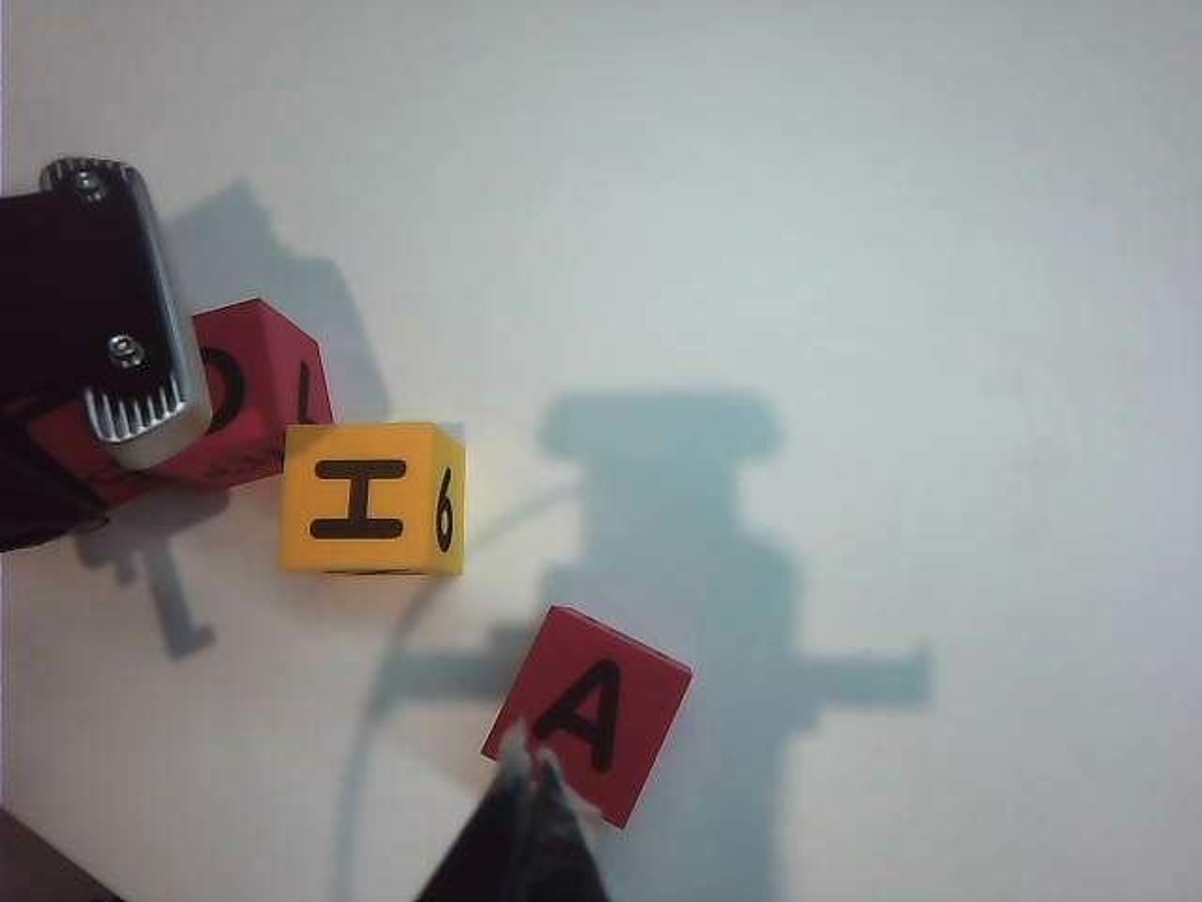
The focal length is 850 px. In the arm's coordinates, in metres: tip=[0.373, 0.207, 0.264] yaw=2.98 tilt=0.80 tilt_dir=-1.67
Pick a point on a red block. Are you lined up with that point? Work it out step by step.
Red block: pixel (265, 371)
Spot straight below the gripper: (622, 707)
Gap right in the picture ≈ -0.126 m
Gap up in the picture ≈ 0.108 m
Picture right, in the arm's axes = (cos(yaw), sin(yaw)) = (cos(2.98), sin(2.98)) = (-0.987, 0.161)
Picture up, in the arm's axes = (-sin(yaw), cos(yaw)) = (-0.161, -0.987)
Move = gap right · picture right + gap up · picture up = -0.126 · (-0.987, 0.161) + 0.108 · (-0.161, -0.987) = (0.107, -0.127) m
Goal = tip + move = (0.373, 0.207) + (0.107, -0.127) = (0.480, 0.080) m
Distance to move = √(0.107² + (-0.127)²) = 0.166 m
Lined up (within 0.02 m)? 0.166 ≥ 0.02, so no
